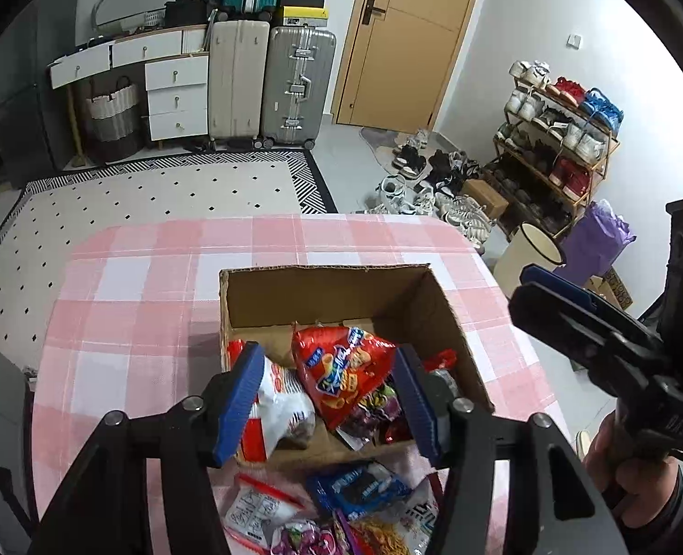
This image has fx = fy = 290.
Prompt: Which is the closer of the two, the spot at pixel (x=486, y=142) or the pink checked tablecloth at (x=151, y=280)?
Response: pink checked tablecloth at (x=151, y=280)

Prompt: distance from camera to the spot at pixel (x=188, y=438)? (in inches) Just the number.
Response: 2.3

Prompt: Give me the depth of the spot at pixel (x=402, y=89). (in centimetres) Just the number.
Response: 221.9

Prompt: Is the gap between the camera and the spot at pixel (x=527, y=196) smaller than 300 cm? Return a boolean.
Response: true

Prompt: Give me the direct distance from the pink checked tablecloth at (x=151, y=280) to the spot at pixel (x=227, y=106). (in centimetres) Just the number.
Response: 166.0

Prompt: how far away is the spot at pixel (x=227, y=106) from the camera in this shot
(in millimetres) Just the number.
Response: 1512

